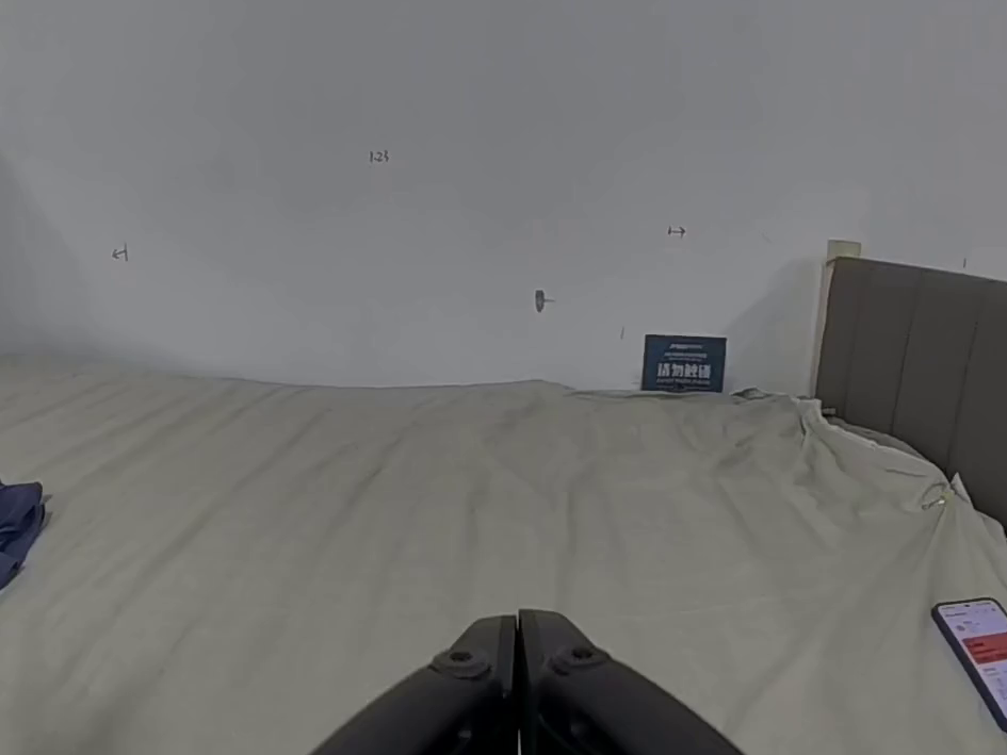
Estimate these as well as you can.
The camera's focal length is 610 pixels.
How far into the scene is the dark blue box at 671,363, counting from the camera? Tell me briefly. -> Its depth is about 125.0 centimetres.
